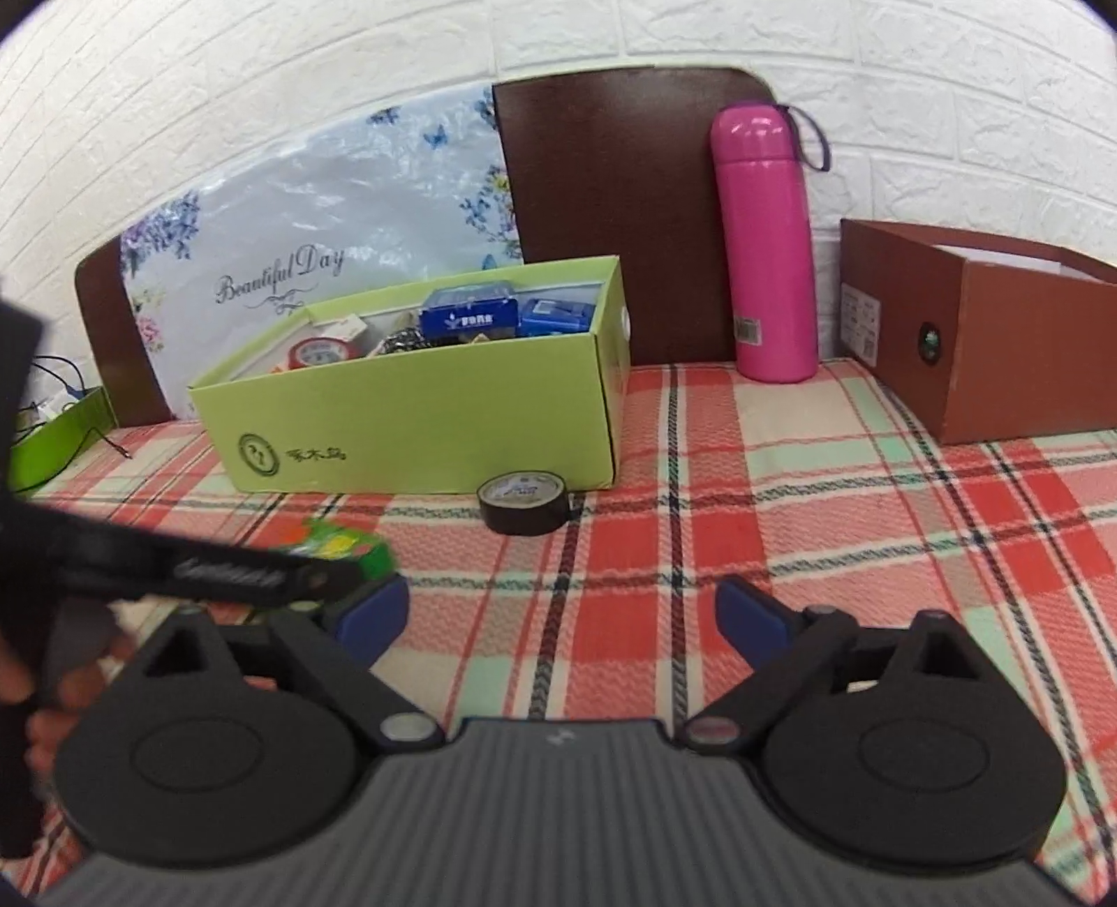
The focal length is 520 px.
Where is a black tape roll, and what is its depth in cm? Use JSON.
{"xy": [517, 501], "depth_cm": 25.6}
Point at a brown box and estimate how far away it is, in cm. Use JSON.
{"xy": [909, 303], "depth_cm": 26.4}
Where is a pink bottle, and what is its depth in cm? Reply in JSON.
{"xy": [754, 139], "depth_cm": 27.8}
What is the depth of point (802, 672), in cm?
6.7
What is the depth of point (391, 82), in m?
0.347
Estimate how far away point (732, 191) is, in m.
0.307
